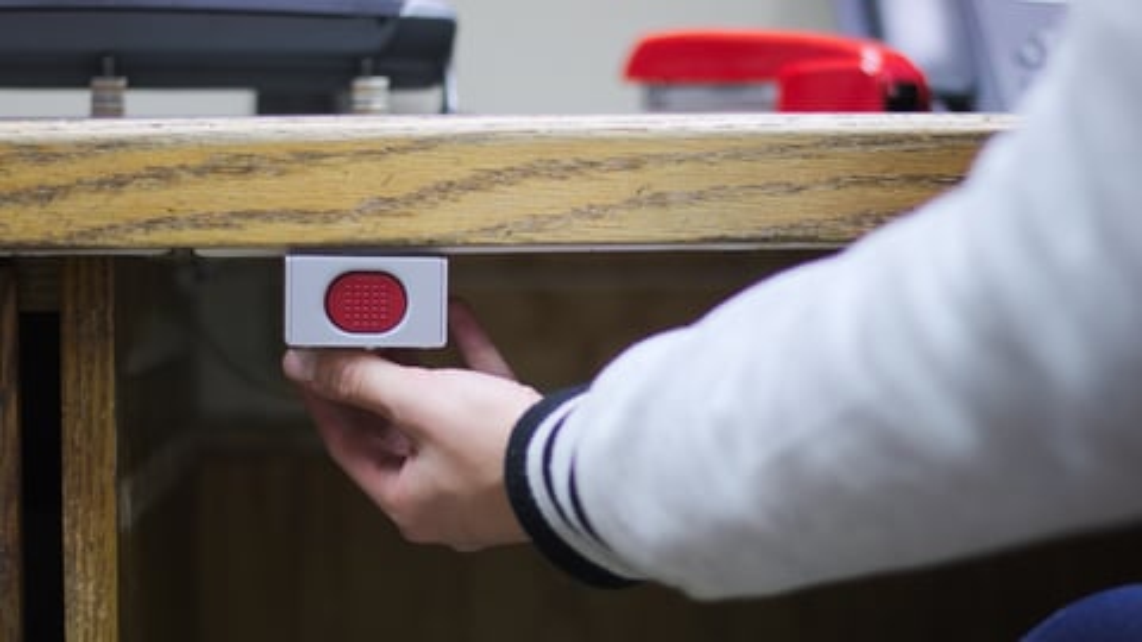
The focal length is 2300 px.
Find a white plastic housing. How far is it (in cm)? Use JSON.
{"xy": [334, 267], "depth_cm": 91.0}
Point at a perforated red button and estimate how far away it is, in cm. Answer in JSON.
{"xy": [367, 303], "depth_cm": 91.9}
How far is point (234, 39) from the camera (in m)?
1.306
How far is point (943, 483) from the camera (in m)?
0.726
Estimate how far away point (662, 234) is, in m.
0.905
